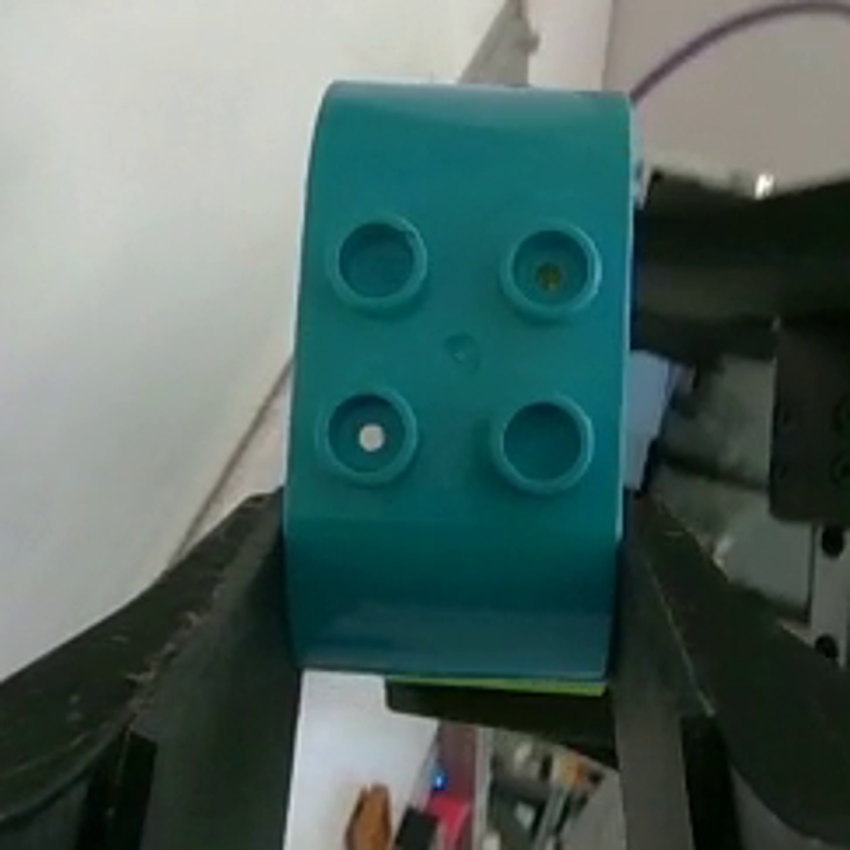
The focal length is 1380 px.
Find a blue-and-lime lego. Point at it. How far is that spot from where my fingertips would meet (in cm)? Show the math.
Where the fingertips would meet: pixel (454, 522), depth ≈ 14.9 cm
Blue-and-lime lego: pixel (470, 218), depth ≈ 13.3 cm
Ahead = object depth - fingertip depth = 13.3 - 14.9 = -1.6 cm
Right of the fingertips ≈ 0.2 cm
Down from the fingertips ≈ -3.1 cm
Distance = √(ahead² + right² + down²) = √((-1.6)² + 0.2² + (-3.1)²) = 3.5 cm
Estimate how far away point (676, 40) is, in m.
0.886
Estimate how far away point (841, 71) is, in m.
0.864
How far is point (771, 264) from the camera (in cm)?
21.1
